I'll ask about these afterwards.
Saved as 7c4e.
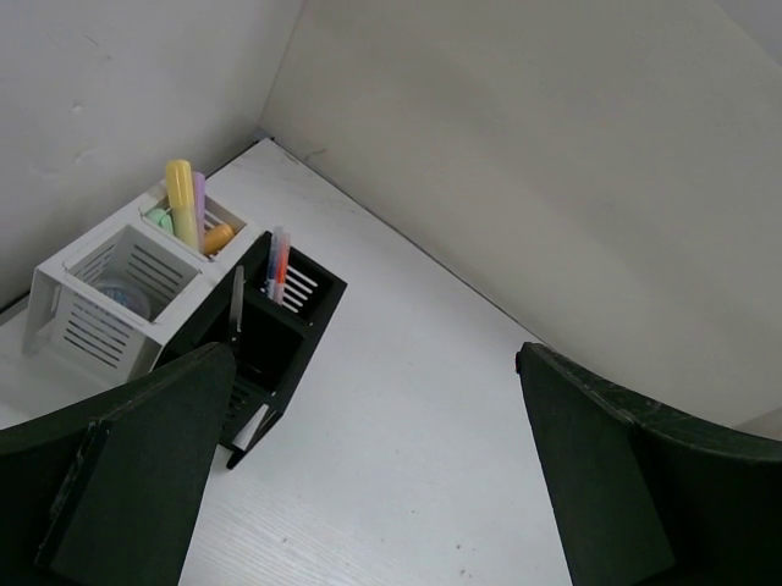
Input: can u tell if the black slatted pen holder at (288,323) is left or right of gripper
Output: left
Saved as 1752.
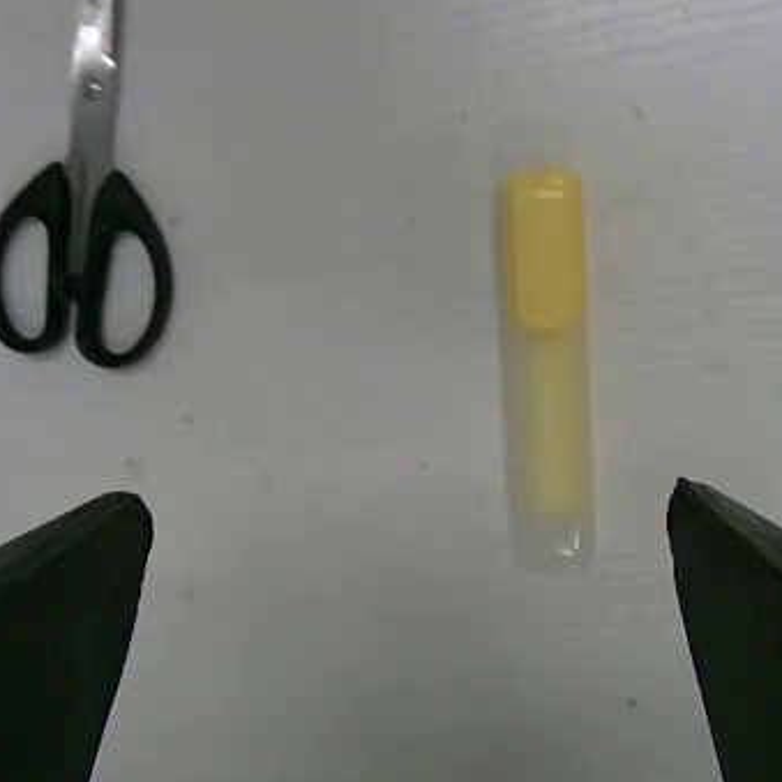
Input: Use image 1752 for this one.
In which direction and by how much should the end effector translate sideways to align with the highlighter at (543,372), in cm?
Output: right by 3.7
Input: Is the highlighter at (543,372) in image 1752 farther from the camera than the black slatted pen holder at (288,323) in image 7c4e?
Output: No
